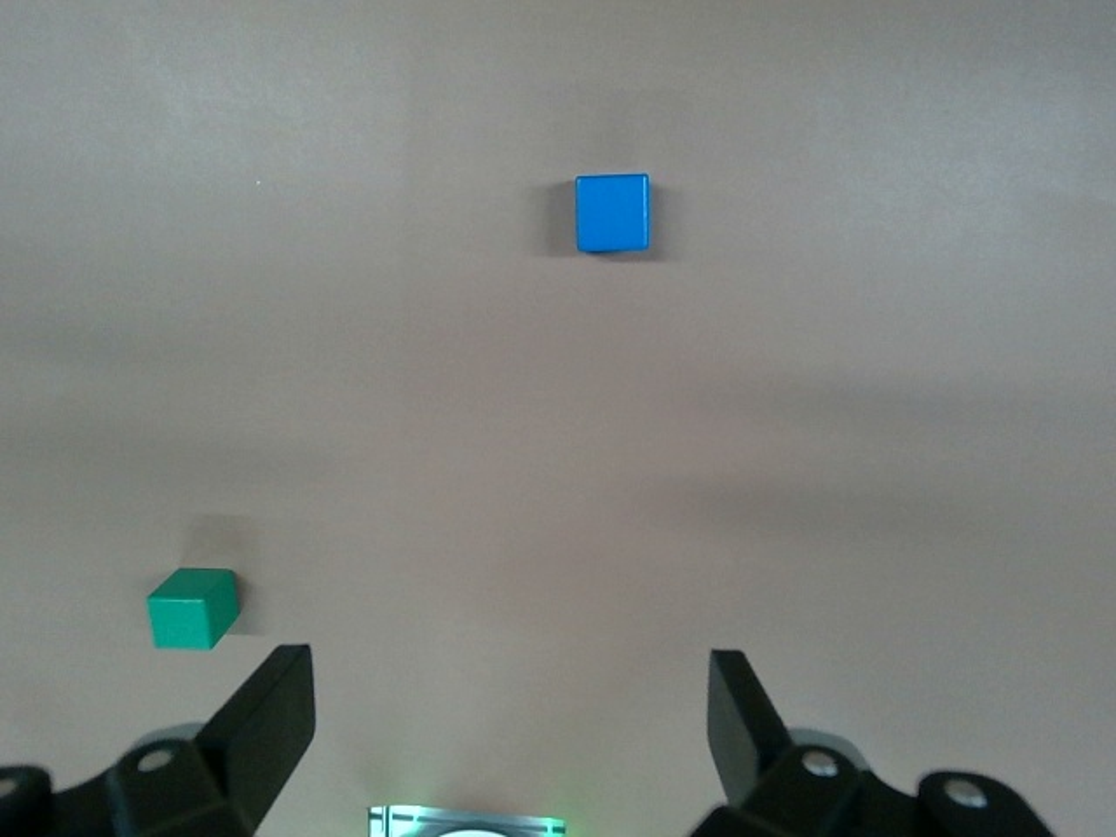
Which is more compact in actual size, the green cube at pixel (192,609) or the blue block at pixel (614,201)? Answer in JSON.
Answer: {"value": "blue block"}
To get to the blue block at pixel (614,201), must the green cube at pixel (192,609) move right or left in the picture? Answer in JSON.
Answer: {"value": "right"}
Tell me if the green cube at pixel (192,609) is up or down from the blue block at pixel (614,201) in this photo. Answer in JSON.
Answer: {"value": "down"}
